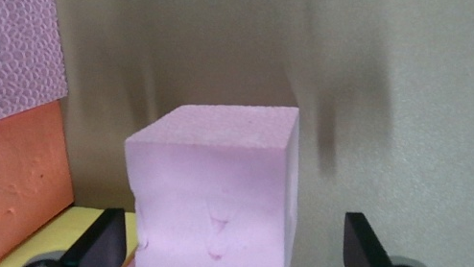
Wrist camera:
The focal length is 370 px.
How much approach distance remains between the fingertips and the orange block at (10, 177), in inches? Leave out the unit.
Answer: 0.3
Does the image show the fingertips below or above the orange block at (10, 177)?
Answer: below
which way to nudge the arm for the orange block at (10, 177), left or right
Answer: left
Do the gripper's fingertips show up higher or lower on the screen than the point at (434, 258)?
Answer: higher
